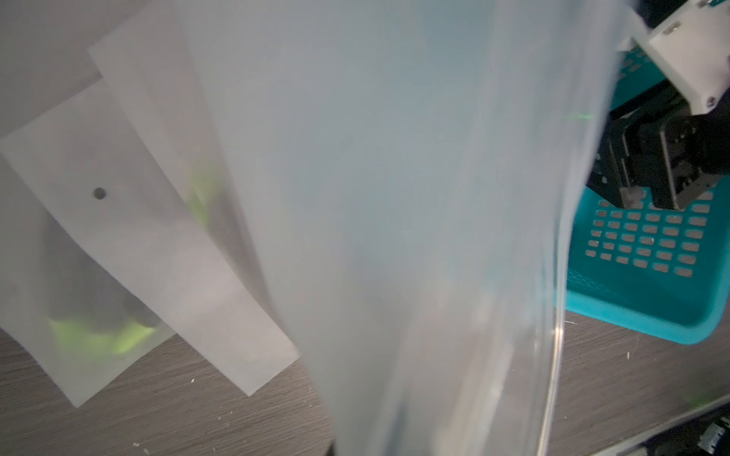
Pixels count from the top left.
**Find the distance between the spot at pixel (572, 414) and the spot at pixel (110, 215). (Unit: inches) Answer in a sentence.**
The Euclidean distance from the spot at pixel (572, 414) to the spot at pixel (110, 215) measures 19.8 inches.

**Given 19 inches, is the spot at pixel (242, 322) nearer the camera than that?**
Yep

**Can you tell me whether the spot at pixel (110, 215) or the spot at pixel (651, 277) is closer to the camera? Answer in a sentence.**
Comparing how far the spot at pixel (110, 215) and the spot at pixel (651, 277) are from the camera, the nearer is the spot at pixel (110, 215).

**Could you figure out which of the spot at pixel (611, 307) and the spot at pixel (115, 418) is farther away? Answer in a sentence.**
Of the spot at pixel (611, 307) and the spot at pixel (115, 418), the one sitting further away is the spot at pixel (115, 418).

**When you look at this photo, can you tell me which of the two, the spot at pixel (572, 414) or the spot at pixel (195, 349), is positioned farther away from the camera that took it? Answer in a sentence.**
Of the spot at pixel (572, 414) and the spot at pixel (195, 349), the one farther from the camera is the spot at pixel (572, 414).

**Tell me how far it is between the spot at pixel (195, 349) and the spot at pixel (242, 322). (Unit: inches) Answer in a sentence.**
The spot at pixel (195, 349) and the spot at pixel (242, 322) are 1.7 inches apart.

